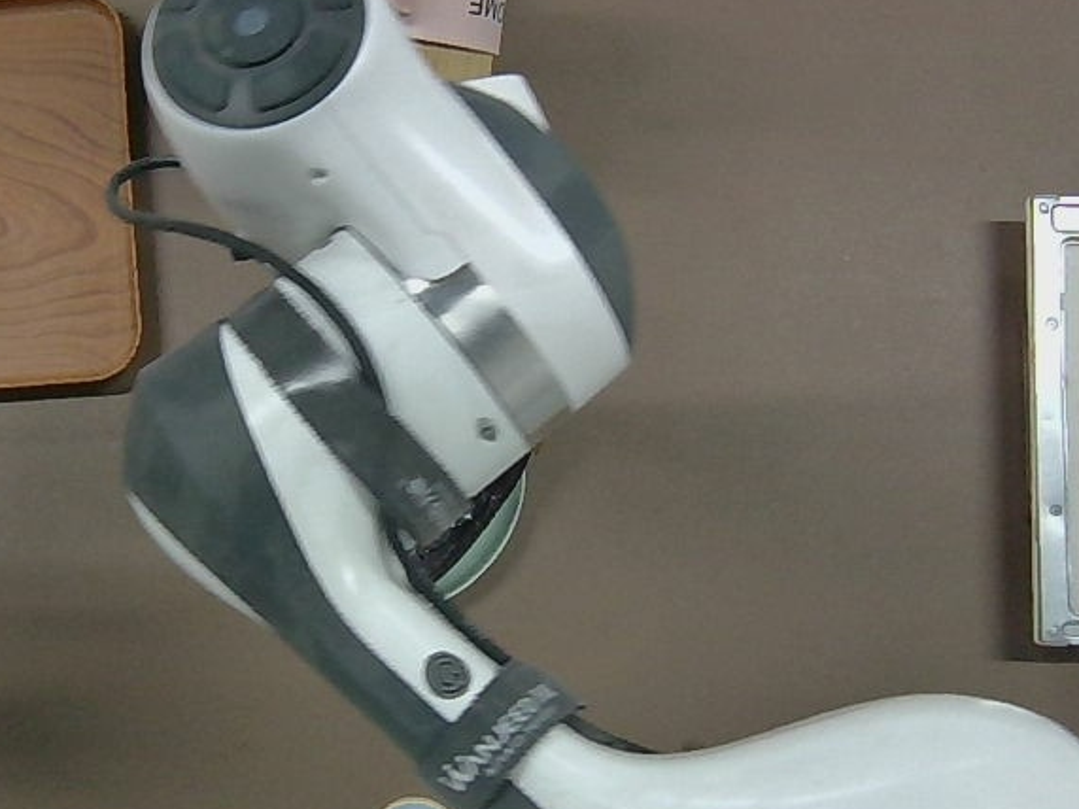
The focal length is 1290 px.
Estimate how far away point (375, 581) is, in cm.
38.1
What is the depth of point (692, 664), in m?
0.842
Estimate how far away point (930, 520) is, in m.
0.849
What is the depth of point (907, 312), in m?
0.864
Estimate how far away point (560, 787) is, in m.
0.373
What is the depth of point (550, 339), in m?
0.398
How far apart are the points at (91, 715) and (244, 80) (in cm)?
57.4
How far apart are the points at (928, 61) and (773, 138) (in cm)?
12.0
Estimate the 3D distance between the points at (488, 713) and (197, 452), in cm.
11.7
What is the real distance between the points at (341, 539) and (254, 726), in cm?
49.2
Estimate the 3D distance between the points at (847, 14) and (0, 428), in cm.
63.8
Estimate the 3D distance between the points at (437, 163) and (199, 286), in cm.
51.1
